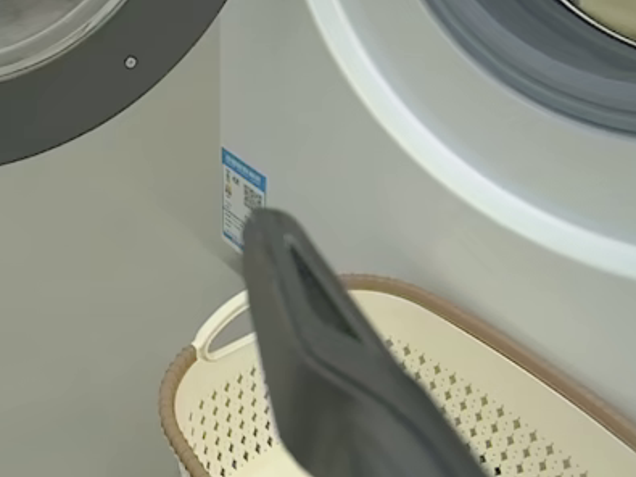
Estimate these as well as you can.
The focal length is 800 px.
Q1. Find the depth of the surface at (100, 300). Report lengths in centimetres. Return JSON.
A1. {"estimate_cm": 76.9}

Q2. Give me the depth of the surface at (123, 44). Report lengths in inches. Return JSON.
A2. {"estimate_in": 20.6}

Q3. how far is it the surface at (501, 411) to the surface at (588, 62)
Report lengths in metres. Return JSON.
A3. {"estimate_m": 0.241}

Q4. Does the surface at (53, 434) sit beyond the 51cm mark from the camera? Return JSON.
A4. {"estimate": true}

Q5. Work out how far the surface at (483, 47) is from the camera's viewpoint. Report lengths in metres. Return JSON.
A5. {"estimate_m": 0.519}

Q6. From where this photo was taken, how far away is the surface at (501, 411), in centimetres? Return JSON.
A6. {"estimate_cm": 60.4}

